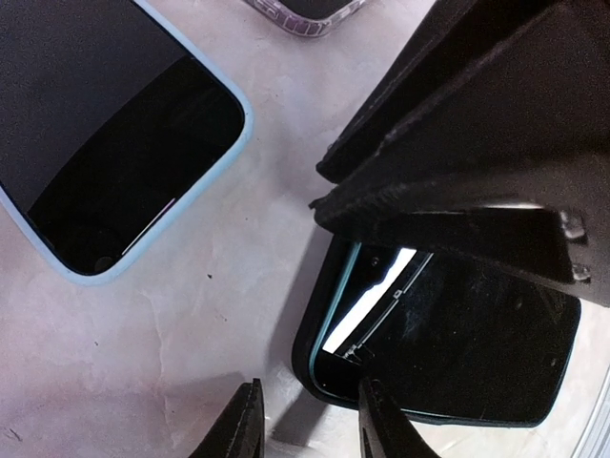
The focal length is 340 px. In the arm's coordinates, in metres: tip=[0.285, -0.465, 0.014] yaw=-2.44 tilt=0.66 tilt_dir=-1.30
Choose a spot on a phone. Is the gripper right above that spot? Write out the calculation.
Phone: pixel (124, 121)
Where the gripper would land: (310, 396)
Gap right in the image ≈ -0.056 m
Gap up in the image ≈ 0.080 m
Image right, in the arm's axes = (cos(yaw), sin(yaw)) = (cos(-2.44), sin(-2.44)) = (-0.764, -0.645)
Image up, in the arm's axes = (-sin(yaw), cos(yaw)) = (0.645, -0.764)
Move = gap right × image right + gap up × image up = -0.056 × (-0.764, -0.645) + 0.080 × (0.645, -0.764) = (0.094, -0.025) m
Target = tip + move = (0.285, -0.465) + (0.094, -0.025) = (0.379, -0.490) m
Distance to move = √(0.094² + (-0.025)²) = 0.097 m
Lined up (within 0.02 m)? 0.097 ≥ 0.02, so no
